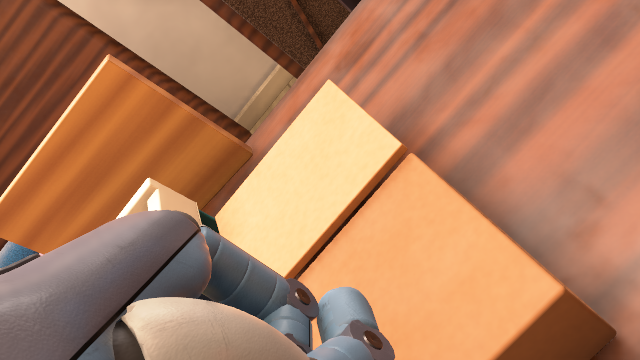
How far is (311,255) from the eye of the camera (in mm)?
269

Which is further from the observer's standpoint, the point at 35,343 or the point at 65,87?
the point at 65,87

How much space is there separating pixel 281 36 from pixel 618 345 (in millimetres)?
1358

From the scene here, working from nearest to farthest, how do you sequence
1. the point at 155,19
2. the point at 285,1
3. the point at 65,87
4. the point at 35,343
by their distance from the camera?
the point at 35,343, the point at 285,1, the point at 65,87, the point at 155,19

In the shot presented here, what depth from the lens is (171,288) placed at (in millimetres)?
94

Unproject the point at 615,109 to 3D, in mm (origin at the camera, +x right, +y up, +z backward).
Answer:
(143, 34, -242)

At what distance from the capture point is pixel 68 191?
476 mm

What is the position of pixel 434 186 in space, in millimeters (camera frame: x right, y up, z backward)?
(53, -3, -232)

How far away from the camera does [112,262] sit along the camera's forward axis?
3.37 inches

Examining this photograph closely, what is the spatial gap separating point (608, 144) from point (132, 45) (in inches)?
88.84

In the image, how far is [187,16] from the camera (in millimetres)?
2212

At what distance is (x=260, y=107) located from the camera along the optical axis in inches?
96.18

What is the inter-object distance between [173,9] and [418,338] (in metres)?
2.245

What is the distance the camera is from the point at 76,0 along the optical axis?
2043 millimetres

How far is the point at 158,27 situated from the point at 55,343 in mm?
2340

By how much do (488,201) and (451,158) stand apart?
0.044 m

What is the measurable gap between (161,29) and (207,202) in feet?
6.257

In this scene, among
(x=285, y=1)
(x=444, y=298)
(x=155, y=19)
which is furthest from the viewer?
(x=155, y=19)

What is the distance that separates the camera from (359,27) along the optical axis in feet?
1.552

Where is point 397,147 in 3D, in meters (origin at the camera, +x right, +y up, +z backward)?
(0.040, 0.017, -0.254)

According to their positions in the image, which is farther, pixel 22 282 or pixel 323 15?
pixel 323 15

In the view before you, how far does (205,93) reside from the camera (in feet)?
7.881
